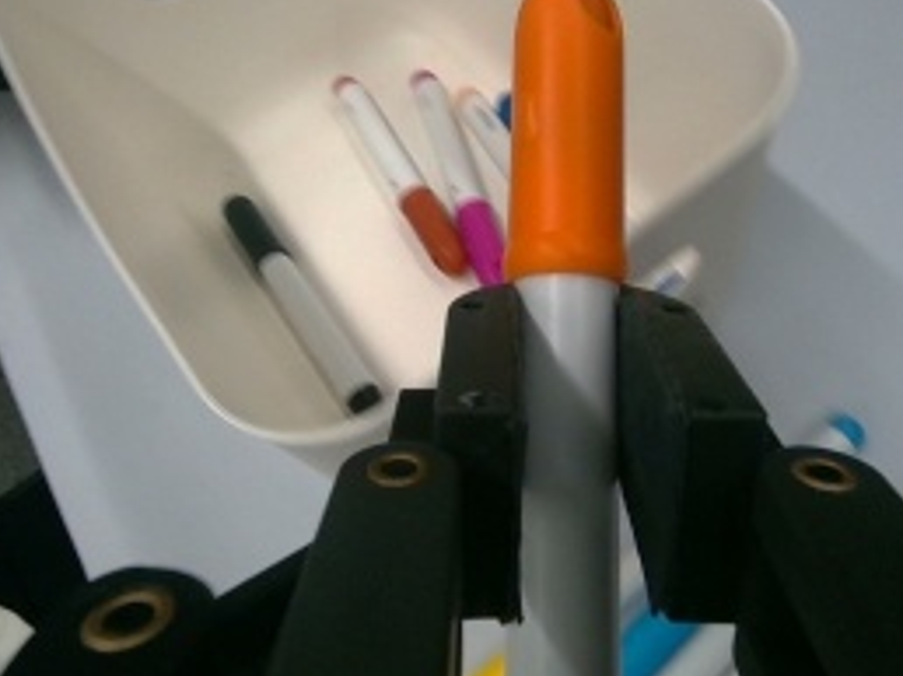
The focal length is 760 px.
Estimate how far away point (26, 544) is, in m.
0.433
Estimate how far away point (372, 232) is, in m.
0.359
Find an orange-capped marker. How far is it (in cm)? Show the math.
Pixel: (565, 134)
Endpoints: (514, 123), (622, 126)
Apparent span = sqrt((622 - 514)^2 + (126 - 123)^2) = 108 px
Actual span: about 1.6 cm
Distance from the camera = focal length * actual span / apparent span = 760 * 1.6 / 108 = 11.3 cm
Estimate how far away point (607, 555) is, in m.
0.091
